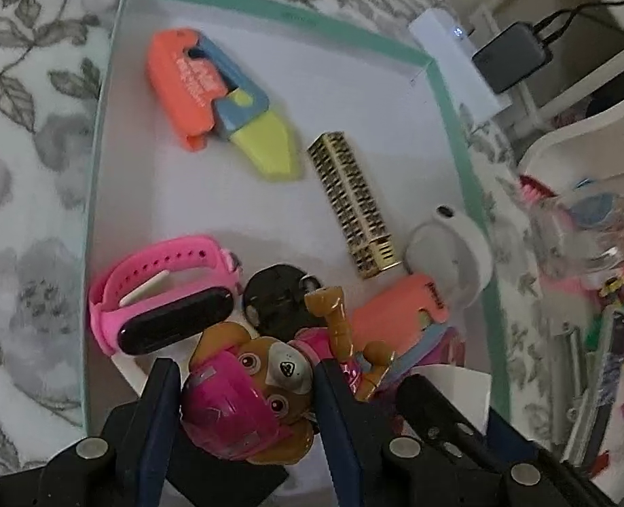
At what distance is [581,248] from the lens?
1.219ft

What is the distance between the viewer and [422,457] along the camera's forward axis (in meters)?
0.075

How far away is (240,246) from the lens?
204 millimetres

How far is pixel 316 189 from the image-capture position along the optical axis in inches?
9.34

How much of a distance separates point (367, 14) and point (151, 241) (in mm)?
288

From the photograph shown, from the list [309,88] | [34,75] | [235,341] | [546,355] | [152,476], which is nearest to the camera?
[152,476]

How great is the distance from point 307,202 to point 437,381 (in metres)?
0.117

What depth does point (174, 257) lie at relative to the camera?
17.3cm

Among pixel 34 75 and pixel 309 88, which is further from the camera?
pixel 309 88

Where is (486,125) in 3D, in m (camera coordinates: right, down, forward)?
(0.173, -0.122, 0.368)

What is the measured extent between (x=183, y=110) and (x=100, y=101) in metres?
0.043

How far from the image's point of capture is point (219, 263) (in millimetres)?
159

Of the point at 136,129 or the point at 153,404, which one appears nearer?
the point at 153,404

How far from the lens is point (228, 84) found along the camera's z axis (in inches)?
8.43

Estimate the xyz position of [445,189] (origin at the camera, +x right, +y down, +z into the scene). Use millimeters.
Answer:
(99, -47, 294)

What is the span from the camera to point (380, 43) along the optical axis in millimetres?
282

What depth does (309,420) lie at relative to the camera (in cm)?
12.1

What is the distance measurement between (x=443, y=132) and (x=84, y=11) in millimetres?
263

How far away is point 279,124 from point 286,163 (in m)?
0.023

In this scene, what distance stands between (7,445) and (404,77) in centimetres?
35.7

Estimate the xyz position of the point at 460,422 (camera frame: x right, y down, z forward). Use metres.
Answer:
(0.058, 0.062, 0.141)

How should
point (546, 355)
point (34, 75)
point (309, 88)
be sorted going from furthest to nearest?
1. point (546, 355)
2. point (309, 88)
3. point (34, 75)

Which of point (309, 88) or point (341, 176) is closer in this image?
point (341, 176)
